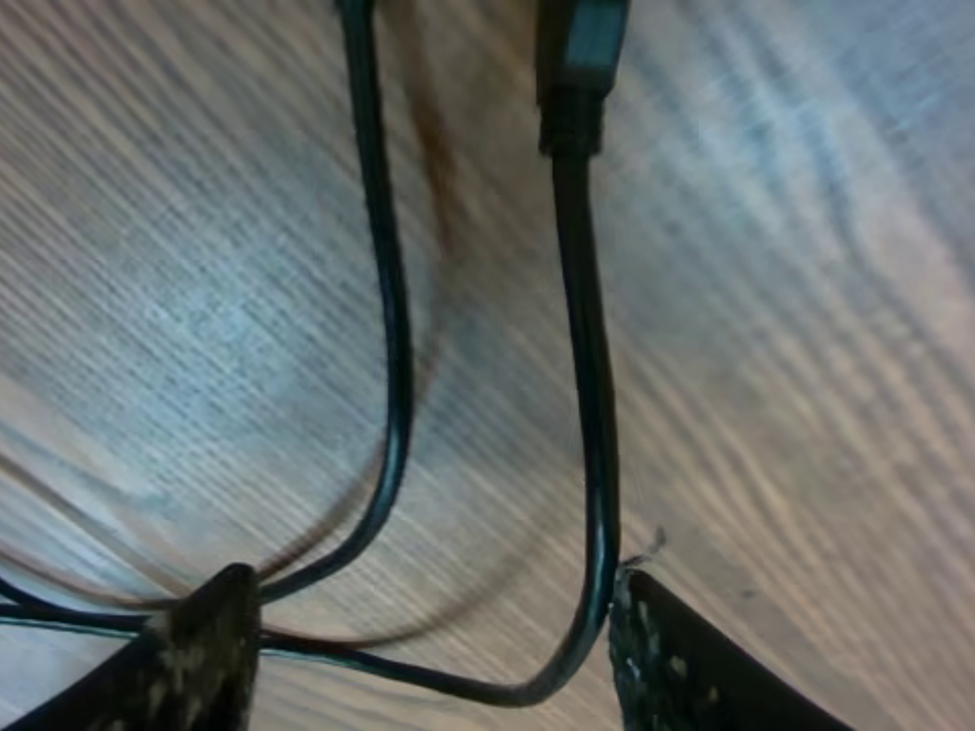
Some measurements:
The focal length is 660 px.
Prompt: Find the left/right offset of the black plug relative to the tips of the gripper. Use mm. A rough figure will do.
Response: Right 22 millimeters

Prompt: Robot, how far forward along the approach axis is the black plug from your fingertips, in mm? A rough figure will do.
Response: 39 millimeters

